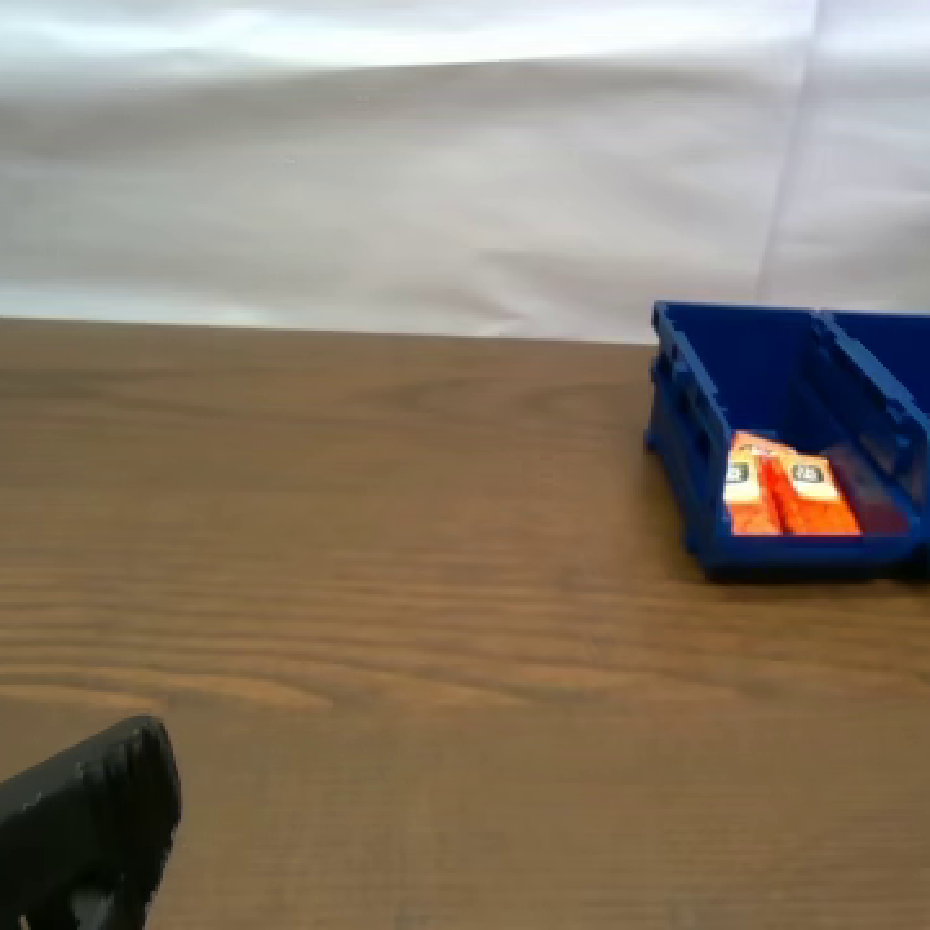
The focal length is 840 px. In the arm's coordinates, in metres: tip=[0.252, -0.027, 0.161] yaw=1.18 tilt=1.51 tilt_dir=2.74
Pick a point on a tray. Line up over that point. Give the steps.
Tray: pixel (815, 551)
Where the gripper would land: below the picture
Offset right in the picture ≈ 0.111 m
Offset up in the picture ≈ 0.246 m
Picture right, in the arm's axes = (cos(yaw), sin(yaw)) = (cos(1.18), sin(1.18)) = (0.381, 0.925)
Picture up, in the arm's axes = (-sin(yaw), cos(yaw)) = (-0.925, 0.381)
Move = offset right × picture right + offset up × picture up = 0.111 × (0.381, 0.925) + 0.246 × (-0.925, 0.381) = (-0.185, 0.196) m
Goal = tip + move = (0.252, -0.027) + (-0.185, 0.196) = (0.067, 0.169) m
Distance to move = √((-0.185)² + 0.196²) = 0.270 m
Lined up to begin with (within 0.02 m)? 0.270 ≥ 0.02, so no
